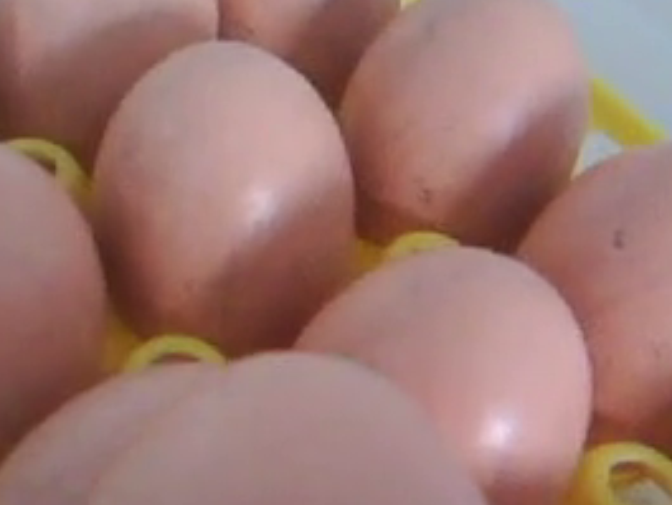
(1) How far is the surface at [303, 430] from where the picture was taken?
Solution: 10.3 cm
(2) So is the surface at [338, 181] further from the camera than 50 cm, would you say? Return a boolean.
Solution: false
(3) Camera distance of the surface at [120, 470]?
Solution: 10.5 cm
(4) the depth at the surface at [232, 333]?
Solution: 19.0 cm
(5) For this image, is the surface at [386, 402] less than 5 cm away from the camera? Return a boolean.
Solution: false
